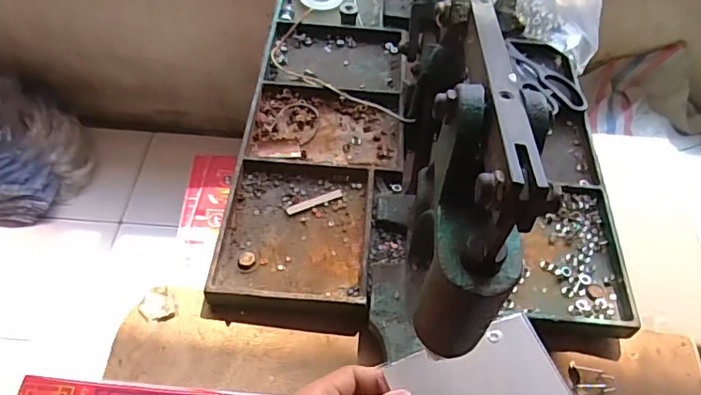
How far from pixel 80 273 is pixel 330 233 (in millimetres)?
1063

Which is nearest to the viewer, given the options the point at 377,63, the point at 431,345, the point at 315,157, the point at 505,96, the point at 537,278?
the point at 505,96

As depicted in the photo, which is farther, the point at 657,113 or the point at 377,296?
the point at 657,113

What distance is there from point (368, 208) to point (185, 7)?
1.059 m

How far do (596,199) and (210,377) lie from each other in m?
0.385

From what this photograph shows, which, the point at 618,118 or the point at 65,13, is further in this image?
the point at 65,13

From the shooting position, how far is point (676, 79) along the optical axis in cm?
123.8

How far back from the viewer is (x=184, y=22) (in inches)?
53.91

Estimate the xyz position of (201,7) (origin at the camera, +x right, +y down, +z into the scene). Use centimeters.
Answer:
(-36.3, -46.4, 132.8)

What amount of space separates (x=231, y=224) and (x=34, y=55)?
1.309 metres

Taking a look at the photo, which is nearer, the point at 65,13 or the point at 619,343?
the point at 619,343

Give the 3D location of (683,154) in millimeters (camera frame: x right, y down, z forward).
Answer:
(745, -95, 1172)

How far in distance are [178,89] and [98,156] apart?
289mm

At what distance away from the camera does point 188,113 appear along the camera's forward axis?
161.7 cm

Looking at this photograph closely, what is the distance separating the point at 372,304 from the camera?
0.415 meters

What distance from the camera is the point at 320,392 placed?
32.1cm

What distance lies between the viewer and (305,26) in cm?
65.8

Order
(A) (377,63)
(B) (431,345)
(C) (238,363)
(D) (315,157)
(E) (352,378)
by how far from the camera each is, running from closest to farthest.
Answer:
(B) (431,345) < (E) (352,378) < (C) (238,363) < (D) (315,157) < (A) (377,63)

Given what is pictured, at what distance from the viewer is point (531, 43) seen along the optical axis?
660mm

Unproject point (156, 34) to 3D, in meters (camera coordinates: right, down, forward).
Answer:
(-0.498, -0.418, 1.395)

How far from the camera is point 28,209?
1.358m

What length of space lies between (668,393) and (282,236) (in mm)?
351

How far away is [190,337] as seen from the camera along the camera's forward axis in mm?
423
